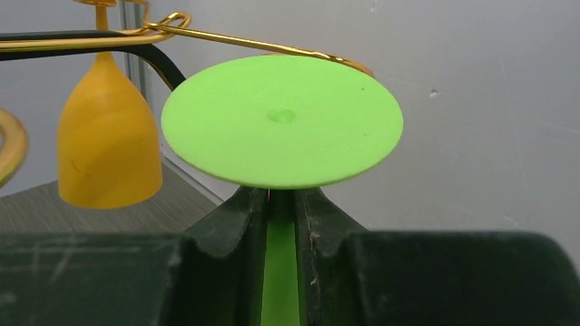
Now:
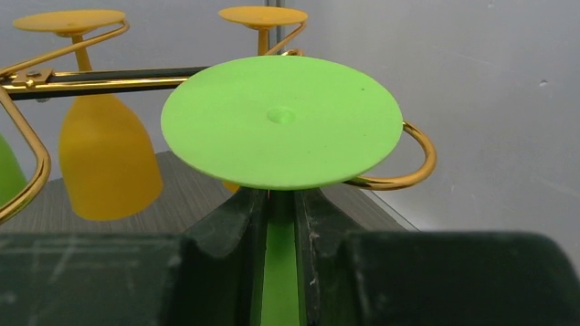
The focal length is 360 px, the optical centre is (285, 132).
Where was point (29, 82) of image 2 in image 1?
out of view
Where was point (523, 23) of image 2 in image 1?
[409, 27]
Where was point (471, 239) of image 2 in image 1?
on the gripper
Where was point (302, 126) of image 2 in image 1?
moved
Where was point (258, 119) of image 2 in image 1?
moved
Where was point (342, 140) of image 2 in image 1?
moved
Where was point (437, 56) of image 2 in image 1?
hidden
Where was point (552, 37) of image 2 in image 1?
[439, 42]
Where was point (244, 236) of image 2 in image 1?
on the gripper
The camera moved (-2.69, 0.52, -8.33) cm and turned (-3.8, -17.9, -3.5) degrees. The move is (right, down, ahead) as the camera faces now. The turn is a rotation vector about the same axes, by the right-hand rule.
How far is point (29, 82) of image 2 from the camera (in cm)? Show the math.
Match in image 1: out of view, so can't triangulate
Estimated depth ~ 18.8 cm
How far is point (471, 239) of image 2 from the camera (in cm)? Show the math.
Match in image 1: it moves with the camera, so can't triangulate
Estimated depth ~ 3.4 cm
